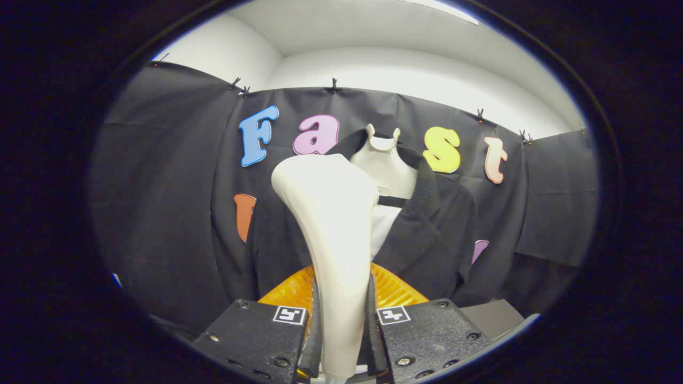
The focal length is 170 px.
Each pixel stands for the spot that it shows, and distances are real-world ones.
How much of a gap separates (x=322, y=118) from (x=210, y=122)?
2.083 ft

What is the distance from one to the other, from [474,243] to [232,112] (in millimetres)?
1233

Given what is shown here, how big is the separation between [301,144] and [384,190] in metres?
0.56

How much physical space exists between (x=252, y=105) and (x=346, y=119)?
0.57m

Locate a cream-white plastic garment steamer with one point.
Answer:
(333, 223)

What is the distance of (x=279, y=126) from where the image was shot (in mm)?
713

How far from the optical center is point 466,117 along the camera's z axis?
0.63m

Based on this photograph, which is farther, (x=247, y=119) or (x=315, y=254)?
(x=247, y=119)

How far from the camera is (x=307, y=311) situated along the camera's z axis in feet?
0.21

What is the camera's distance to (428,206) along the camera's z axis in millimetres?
216

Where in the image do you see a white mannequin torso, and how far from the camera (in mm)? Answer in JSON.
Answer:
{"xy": [384, 165], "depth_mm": 251}

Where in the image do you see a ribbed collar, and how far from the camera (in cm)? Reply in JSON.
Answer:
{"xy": [428, 193], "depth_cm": 22.0}

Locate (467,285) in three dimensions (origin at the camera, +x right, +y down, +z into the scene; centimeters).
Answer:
(70.2, 60.8, 65.5)

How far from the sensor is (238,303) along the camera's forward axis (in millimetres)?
56

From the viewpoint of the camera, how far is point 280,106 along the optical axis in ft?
2.34

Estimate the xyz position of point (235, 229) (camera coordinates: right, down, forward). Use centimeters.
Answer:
(-59.0, 21.6, 75.4)

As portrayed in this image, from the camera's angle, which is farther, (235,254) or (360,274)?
(235,254)

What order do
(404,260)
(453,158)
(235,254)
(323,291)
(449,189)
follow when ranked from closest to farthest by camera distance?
(323,291) → (404,260) → (449,189) → (453,158) → (235,254)

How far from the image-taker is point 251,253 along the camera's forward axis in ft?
0.87

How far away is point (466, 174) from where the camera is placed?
0.63 metres
